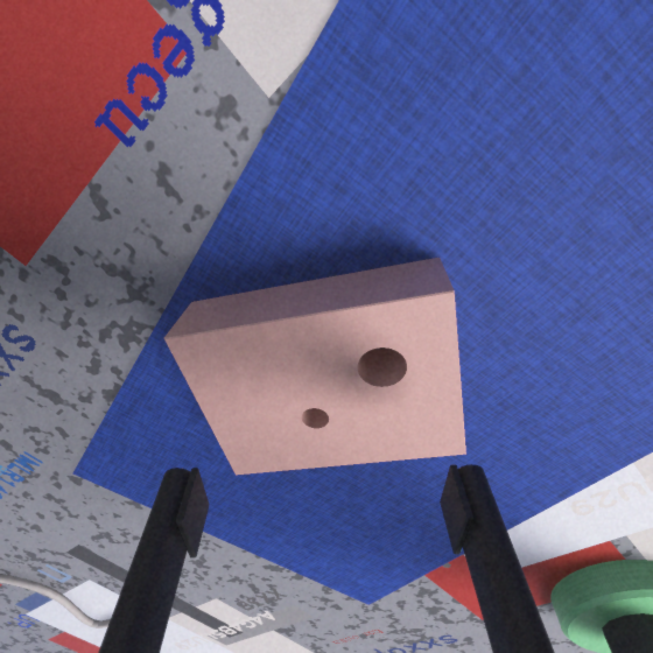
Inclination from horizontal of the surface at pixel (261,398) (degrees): 0
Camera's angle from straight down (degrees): 32
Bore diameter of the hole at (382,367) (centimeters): 2
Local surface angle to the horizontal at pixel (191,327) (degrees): 90
